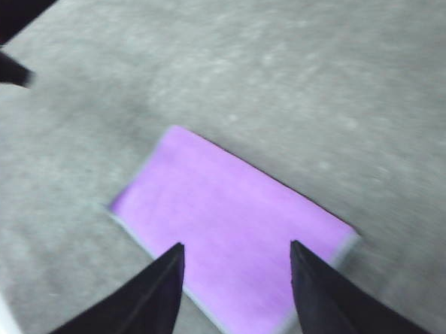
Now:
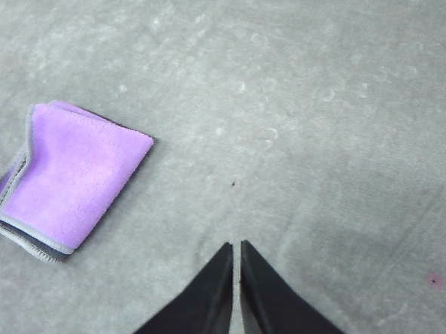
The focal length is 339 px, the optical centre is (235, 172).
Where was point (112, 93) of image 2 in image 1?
[223, 122]
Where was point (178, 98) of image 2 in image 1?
[286, 131]
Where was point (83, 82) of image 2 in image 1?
[197, 109]
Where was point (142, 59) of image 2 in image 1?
[253, 91]
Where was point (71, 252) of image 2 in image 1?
hidden
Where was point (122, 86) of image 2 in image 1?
[232, 115]
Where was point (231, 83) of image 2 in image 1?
[341, 120]
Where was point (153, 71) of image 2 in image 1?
[262, 104]
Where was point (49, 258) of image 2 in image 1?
hidden
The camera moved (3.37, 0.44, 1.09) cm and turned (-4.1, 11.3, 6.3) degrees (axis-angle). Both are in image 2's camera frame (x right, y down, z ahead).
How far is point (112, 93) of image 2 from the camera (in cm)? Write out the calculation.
Same point in image 1: (223, 122)
Lens distortion: small
Without the rotation = (223, 122) rotated by (4.1, -11.3, -6.3) degrees = (147, 101)
Disparity in x = 147 - 112 = 35 px
Pixels from centre = 147 - 235 = -88 px
Depth = (focal length × move right - pixels from centre × move ahead) / disparity = (339 × 3.37 - (-88) × 1.09) / 35 = (1142.43 - (-95.92)) / 35 = 1238.35 / 35 = 35.4 cm
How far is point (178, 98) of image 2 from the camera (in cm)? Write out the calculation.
Same point in image 1: (286, 131)
Lens distortion: small
Without the rotation = (286, 131) rotated by (4.1, -11.3, -6.3) degrees = (213, 105)
Disparity in x = 213 - 178 = 35 px
Pixels from centre = 213 - 235 = -22 px
Depth = (focal length × move right - pixels from centre × move ahead) / disparity = (339 × 3.37 - (-22) × 1.09) / 35 = (1142.43 - (-23.98)) / 35 = 1166.41 / 35 = 33.3 cm
